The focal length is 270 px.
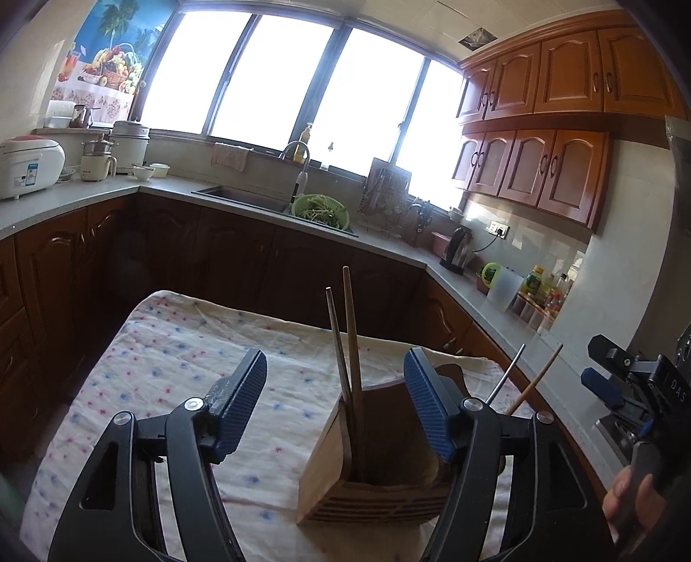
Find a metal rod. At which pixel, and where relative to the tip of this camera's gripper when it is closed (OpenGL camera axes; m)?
[507,372], offset (0.162, -0.047, -0.066)

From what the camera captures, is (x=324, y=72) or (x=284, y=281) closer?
(x=284, y=281)

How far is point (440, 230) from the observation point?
1.652 m

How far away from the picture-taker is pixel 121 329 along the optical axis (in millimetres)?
308

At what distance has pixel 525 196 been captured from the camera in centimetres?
92.6

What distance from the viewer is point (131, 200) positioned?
2.964 ft

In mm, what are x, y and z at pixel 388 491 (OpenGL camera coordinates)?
(37, -139, -136)

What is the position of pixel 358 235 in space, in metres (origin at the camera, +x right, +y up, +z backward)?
(0.124, 0.226, -1.243)

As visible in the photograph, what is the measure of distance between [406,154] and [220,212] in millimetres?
1333

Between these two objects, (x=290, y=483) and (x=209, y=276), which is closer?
(x=290, y=483)

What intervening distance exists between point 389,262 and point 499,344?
64.8 cm

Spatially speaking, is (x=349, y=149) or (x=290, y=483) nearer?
(x=290, y=483)

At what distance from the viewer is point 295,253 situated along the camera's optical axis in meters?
1.142

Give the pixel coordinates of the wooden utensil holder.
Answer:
(346, 480)

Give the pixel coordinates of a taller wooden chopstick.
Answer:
(351, 320)

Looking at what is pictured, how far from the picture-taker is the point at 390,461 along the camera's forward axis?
7.29 inches

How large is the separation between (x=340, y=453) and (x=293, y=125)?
1.832 metres

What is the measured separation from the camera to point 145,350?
29.5 centimetres

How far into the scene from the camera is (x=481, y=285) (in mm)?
1067

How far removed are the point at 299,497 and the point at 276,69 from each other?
2.076m
